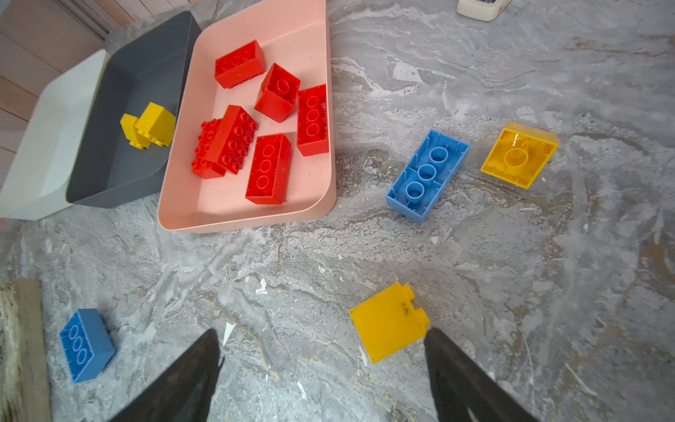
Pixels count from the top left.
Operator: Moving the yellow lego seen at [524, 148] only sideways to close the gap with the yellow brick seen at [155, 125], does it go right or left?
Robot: left
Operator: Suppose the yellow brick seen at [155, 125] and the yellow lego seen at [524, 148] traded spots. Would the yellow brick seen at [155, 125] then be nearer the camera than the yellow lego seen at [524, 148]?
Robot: yes
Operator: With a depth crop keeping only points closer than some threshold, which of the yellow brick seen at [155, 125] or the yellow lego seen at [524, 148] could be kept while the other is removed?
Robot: the yellow lego
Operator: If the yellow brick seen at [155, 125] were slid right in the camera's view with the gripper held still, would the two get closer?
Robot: yes
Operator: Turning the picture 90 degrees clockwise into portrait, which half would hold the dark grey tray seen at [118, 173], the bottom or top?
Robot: top
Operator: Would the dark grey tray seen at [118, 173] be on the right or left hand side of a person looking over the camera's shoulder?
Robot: left
